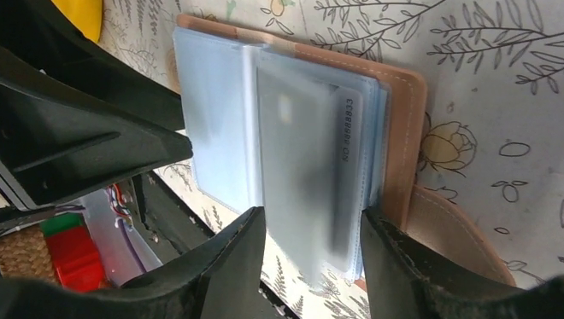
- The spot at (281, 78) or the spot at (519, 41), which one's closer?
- The spot at (519, 41)
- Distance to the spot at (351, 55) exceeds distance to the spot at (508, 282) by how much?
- 2.5 centimetres
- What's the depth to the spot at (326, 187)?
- 15.0 centimetres
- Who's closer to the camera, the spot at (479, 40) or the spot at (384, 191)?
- The spot at (479, 40)
